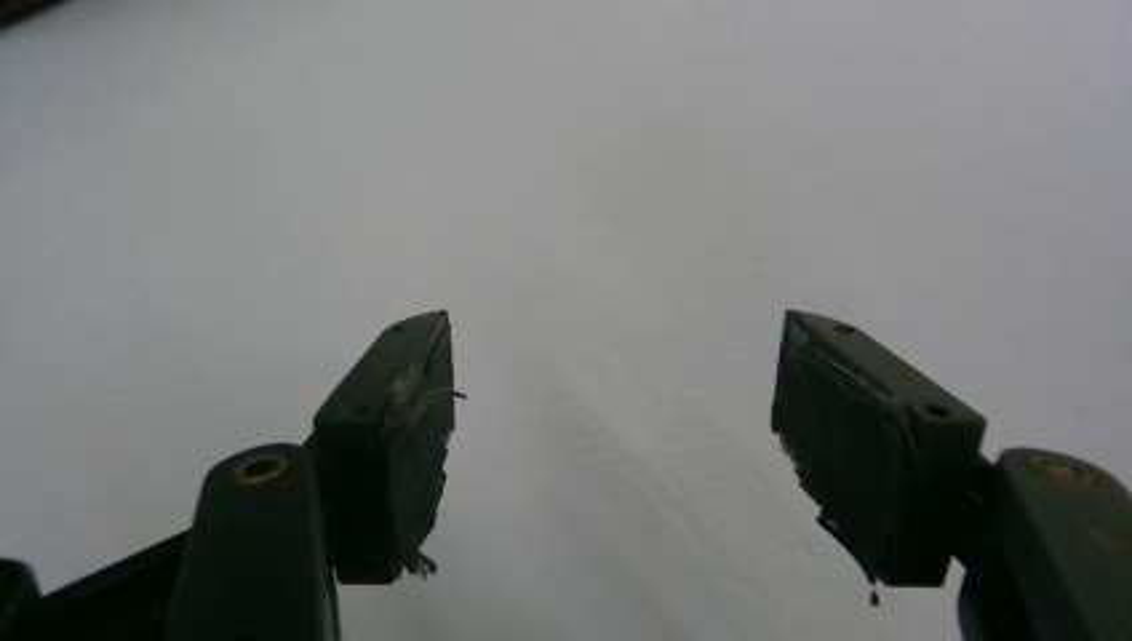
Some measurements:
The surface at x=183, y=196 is 0 cm above the table.
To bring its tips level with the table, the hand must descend 6 cm.
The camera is 17 cm above the table.
